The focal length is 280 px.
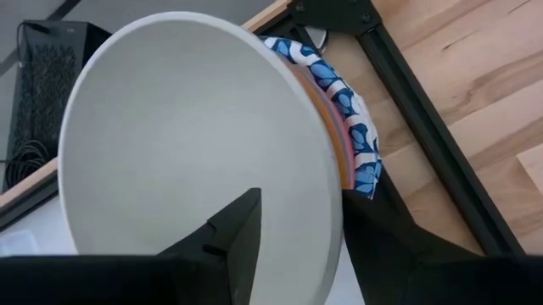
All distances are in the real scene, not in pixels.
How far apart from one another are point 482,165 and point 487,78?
69mm

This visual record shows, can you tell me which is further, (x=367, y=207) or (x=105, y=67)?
(x=105, y=67)

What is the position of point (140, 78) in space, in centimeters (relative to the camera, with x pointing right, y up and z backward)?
(-7.1, 4.1, -14.5)

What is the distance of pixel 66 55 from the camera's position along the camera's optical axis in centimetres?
73.4

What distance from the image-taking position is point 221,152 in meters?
0.18

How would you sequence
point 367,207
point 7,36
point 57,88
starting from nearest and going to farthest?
point 367,207
point 57,88
point 7,36

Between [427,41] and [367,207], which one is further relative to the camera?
[427,41]

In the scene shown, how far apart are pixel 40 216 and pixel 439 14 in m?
0.46

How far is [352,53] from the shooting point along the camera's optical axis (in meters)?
0.25

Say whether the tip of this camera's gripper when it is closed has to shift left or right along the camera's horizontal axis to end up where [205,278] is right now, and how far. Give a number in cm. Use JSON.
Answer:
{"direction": "left", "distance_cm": 2.2}

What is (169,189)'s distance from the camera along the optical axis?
0.18m

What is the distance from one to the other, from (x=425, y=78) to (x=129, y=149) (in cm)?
23.0

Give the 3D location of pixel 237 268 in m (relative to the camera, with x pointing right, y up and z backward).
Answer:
(-0.009, -0.027, -0.066)

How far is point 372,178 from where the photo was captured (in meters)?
0.18

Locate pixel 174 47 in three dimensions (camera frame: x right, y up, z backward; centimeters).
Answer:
(-4.7, 5.0, -12.8)

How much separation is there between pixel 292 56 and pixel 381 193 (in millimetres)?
128

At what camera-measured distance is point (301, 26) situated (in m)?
0.24

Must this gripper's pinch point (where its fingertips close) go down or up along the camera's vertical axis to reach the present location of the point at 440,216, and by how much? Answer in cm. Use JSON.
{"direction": "down", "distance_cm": 3.0}

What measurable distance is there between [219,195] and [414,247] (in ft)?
0.47

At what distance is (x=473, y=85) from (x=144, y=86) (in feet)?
0.79

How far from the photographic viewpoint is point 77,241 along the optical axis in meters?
0.15

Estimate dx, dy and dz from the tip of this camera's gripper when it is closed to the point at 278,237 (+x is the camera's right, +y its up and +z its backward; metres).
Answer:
(-0.009, -0.029, -0.051)

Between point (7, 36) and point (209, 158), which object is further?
point (7, 36)

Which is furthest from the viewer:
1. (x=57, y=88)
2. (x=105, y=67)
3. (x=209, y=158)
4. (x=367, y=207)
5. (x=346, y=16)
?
(x=57, y=88)

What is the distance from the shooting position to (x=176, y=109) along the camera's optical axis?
0.17 meters

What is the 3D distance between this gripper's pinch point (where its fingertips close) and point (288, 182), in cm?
5.2

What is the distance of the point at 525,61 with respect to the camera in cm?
21.0
